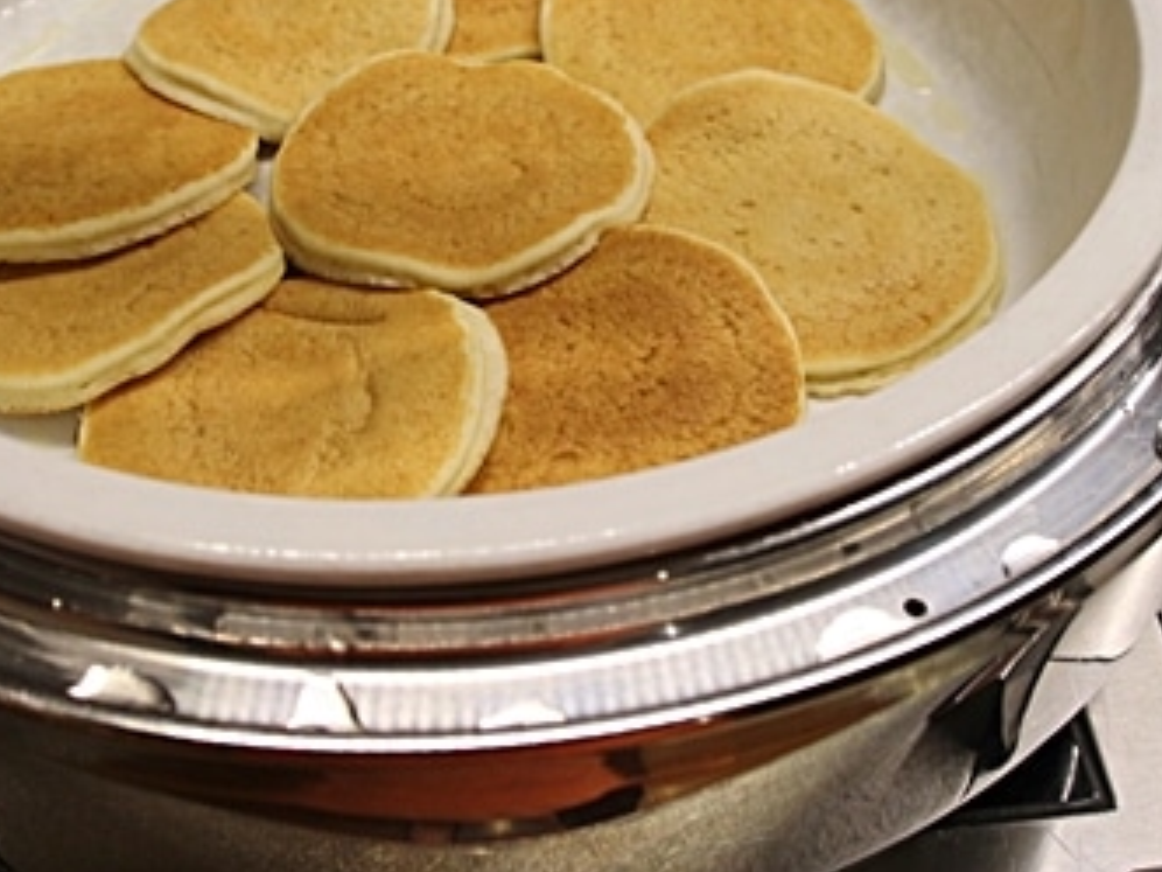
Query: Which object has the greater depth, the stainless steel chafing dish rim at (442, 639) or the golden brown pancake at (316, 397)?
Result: The farther one is the golden brown pancake.
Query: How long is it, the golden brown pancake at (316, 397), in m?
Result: About 0.110 m, I think.
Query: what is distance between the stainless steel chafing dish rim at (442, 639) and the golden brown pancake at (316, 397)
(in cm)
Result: Looks like 12.8 cm.
